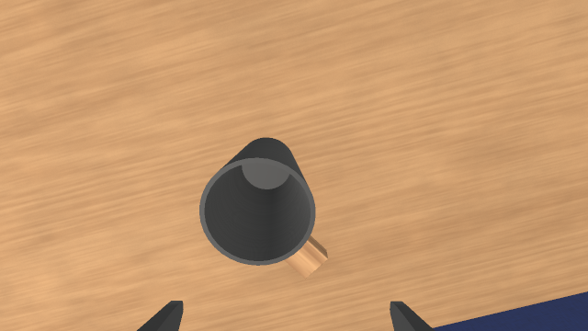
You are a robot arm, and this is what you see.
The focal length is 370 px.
(1) Please report the distance between the lens and the block seen at <308, 257>.
Solution: approx. 33 centimetres
(2) Could you check if the cup seen at <258, 205> is closer to the camera than 57 centimetres? Answer yes or no.
Solution: yes
(3) For the surface at <360, 88> and the surface at <330, 298>, whose distance to the camera is larger?
Solution: the surface at <330, 298>
(4) need distance the surface at <50, 108> to the cup seen at <258, 205>
Solution: approx. 19 centimetres
(5) distance from camera to the surface at <559, 199>?
Solution: approx. 34 centimetres
(6) what depth is the surface at <514, 102> at
Solution: approx. 31 centimetres
(7) How far is the surface at <367, 283> from where the picture was taken?
Solution: approx. 36 centimetres
(8) Checking: how far is the surface at <50, 108> from my camera right now?
Solution: approx. 31 centimetres
